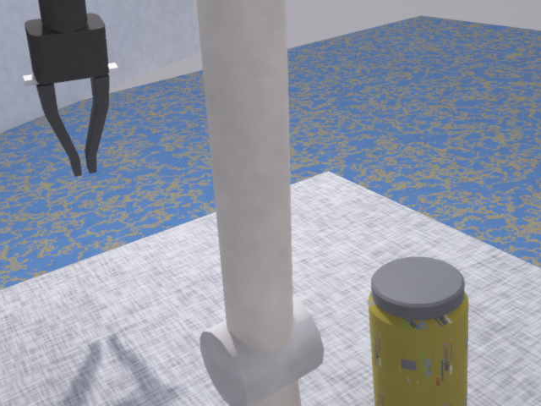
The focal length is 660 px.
Please tell me the depth of point x=451, y=183 as seen from the camera. I need it in mm. No need to be exact. Spell it out.
Answer:
two thousand eight hundred twenty-eight millimetres
Please tell me the depth of the jar seen at x=418, y=333 as seen from the camera. I need it in mm. No need to be exact. Spell it out.
Answer:
five hundred two millimetres
Please tell me the depth of point x=426, y=302 as seen from the camera. I need it in mm. No need to be exact. Spell it out.
Answer:
four hundred ninety-seven millimetres
Please tell me the depth of point x=58, y=325 as seen from the camera. I need it in mm. No need to be exact. Spell it out.
Answer:
seven hundred ninety-seven millimetres
